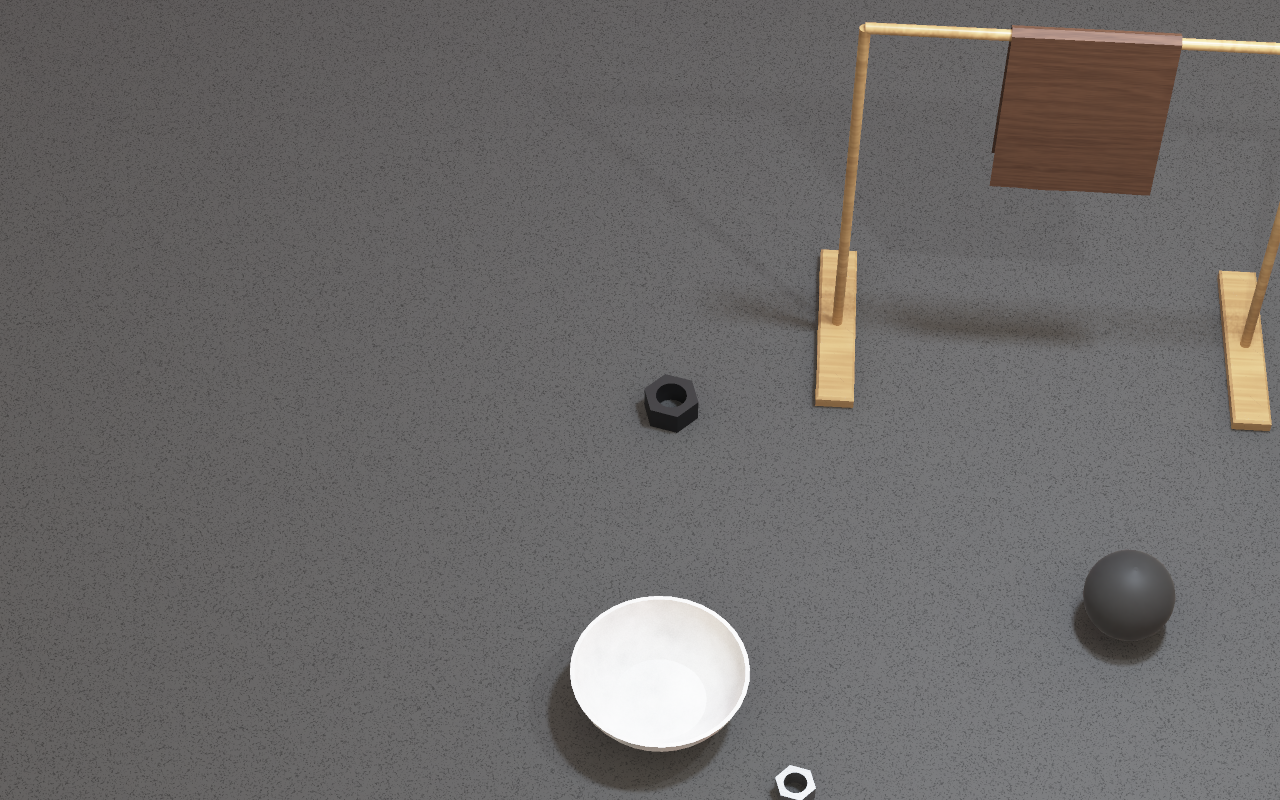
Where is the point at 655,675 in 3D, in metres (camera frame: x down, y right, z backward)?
(0.201, 0.011, -1.922)

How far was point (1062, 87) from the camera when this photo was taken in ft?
6.230

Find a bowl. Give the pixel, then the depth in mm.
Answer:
(659, 673), 1923 mm

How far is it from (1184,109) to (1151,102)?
16.12 inches

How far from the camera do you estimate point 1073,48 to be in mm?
1870

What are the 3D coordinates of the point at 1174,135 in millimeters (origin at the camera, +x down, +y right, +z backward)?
(-228, 462, -2278)

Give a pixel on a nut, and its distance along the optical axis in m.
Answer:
(671, 392), 2.083 m

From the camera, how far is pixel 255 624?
6.410ft

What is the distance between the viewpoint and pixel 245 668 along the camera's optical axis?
1929 millimetres

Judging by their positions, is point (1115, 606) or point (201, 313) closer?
point (1115, 606)

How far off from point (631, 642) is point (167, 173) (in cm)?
62.8

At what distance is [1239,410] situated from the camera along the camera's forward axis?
2.071 metres

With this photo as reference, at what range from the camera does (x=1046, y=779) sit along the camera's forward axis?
1873 millimetres

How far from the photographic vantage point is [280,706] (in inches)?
75.15

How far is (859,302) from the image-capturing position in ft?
7.072

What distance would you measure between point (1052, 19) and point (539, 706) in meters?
0.851

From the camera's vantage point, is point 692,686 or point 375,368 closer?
point 692,686

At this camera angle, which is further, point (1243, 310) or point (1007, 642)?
point (1243, 310)

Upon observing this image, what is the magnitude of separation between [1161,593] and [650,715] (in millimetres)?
379
